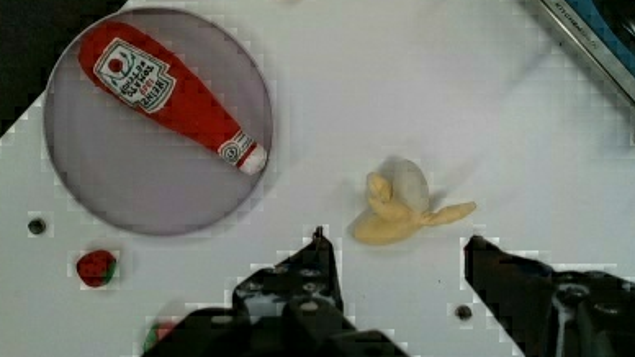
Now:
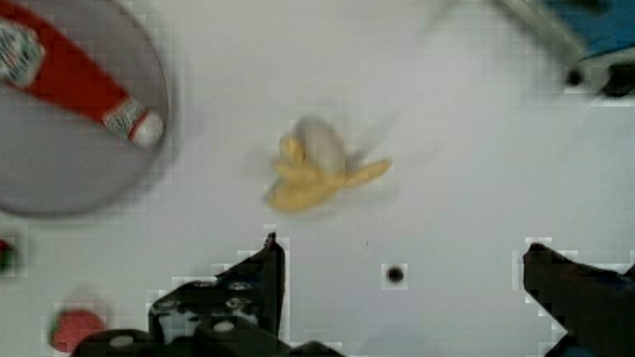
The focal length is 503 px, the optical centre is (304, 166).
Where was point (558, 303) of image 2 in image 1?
on the gripper
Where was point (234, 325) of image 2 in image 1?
on the gripper
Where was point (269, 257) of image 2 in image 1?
on the gripper
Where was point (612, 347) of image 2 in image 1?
on the gripper
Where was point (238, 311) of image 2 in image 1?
on the gripper
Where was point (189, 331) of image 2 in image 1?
on the gripper
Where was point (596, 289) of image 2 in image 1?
on the gripper
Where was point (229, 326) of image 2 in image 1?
on the gripper
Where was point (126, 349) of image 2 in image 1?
on the gripper
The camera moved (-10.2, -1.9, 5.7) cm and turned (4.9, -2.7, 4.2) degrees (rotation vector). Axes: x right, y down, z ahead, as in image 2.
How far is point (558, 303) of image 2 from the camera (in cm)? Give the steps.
Match in image 1: it moves with the camera, so can't triangulate
Depth by eye ≈ 14.5 cm
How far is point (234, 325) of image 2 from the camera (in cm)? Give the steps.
Match in image 1: it moves with the camera, so can't triangulate
Depth by eye ≈ 10.1 cm
